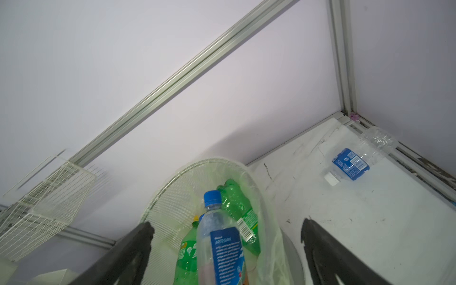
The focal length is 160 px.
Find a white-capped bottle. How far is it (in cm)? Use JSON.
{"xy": [350, 164], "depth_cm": 39.7}
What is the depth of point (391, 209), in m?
0.34
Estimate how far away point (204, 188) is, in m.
0.36
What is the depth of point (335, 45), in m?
0.43
